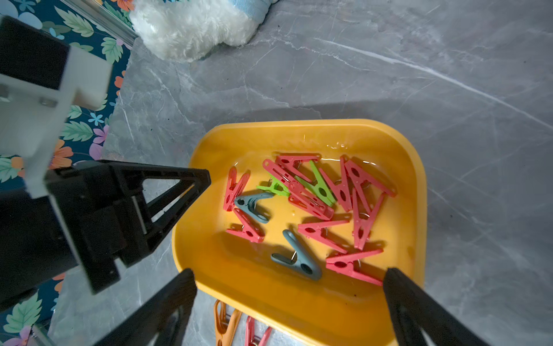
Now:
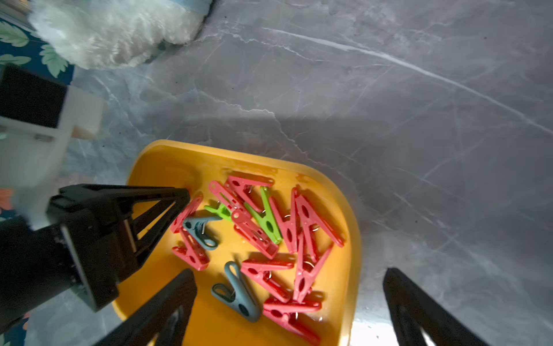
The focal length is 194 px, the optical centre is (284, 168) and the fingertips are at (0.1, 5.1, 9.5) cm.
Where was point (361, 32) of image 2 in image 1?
[407, 49]
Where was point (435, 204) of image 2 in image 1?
[470, 202]
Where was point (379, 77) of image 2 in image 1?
[423, 88]
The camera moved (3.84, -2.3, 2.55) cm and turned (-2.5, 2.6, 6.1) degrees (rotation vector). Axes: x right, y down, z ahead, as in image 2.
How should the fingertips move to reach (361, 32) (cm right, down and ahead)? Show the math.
In image 1: (407, 49)
Lens distortion: small
Corrected for the turn = (407, 49) rotated by (2.5, -2.6, -6.1) degrees = (385, 28)
Shift in x = 385 − 361 = 24 px
Pixels from centre = 385 − 284 = 101 px
Depth = (focal length × move right − pixels from centre × move ahead) ÷ shift = (194 × 3.84 − 101 × 2.55) ÷ 24 = (744.96 − 257.55) ÷ 24 = 487.41 ÷ 24 = 20.3 cm
Right of the camera ≈ 8.0 cm
Down from the camera ≈ -13.3 cm
From the fingertips = (right, down, depth) − fingertips = (8.0, -13.3, 20.3) − (0.1, 5.1, 9.5) = (7.9, -18.4, 10.8) cm
Would the fingertips close on that exact spot? no
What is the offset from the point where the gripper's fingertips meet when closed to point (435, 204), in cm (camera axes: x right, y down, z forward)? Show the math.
In image 1: (470, 202)
Lens distortion: small
Corrected for the turn = (470, 202) rotated by (2.5, -2.6, -6.1) degrees = (455, 174)
Shift in y = 174 − 204 = -30 px
Pixels from centre = 174 − 168 = 6 px
Depth = (focal length × move down − pixels from centre × move ahead) ÷ shift = (194 × (-2.3) − 6 × 2.55) ÷ (-30) = (-446.2 − 15.3) ÷ (-30) = -461.5 ÷ (-30) = 15.4 cm
Right of the camera ≈ 12.0 cm
Down from the camera ≈ 2.7 cm
From the fingertips = (right, down, depth) − fingertips = (12.0, 2.7, 15.4) − (0.1, 5.1, 9.5) = (11.9, -2.4, 5.9) cm
Would the fingertips close on that exact spot? no
